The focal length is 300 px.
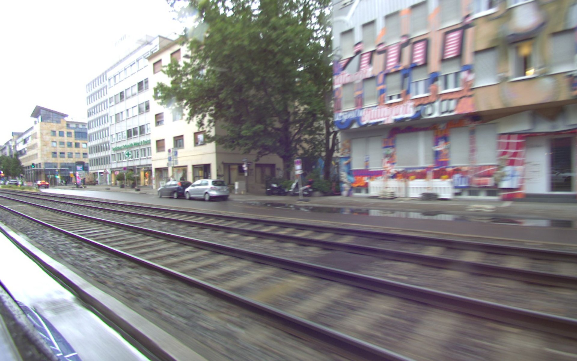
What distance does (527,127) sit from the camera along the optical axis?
551 inches

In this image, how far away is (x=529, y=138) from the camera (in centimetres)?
1459

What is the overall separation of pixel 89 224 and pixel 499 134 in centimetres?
1879

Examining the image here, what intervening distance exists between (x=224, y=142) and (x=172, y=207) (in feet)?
22.6

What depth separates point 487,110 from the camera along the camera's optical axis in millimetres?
14150

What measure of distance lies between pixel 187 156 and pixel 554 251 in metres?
32.6

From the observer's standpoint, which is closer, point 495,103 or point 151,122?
point 495,103

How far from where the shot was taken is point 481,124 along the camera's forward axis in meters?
15.2

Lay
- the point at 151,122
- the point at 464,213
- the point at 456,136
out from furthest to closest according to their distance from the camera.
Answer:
the point at 151,122
the point at 456,136
the point at 464,213

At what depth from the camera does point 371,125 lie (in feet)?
59.0

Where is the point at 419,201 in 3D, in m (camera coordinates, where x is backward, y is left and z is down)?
(-16.53, -7.46, 1.17)

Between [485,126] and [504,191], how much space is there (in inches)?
129

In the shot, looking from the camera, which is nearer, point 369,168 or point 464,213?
point 464,213

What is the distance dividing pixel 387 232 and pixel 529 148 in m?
11.9

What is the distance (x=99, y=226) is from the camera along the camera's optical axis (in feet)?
35.9

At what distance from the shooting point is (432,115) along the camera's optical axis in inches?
615

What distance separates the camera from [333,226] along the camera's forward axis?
28.9ft

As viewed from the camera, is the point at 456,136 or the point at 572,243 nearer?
the point at 572,243

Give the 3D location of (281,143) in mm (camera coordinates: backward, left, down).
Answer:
(-27280, 256, -3144)

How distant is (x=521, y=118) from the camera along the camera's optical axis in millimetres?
14160

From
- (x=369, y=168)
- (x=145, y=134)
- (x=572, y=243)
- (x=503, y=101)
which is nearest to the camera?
(x=572, y=243)

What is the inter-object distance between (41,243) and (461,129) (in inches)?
720

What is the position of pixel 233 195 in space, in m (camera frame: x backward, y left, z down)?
(-28.28, 4.75, 1.44)
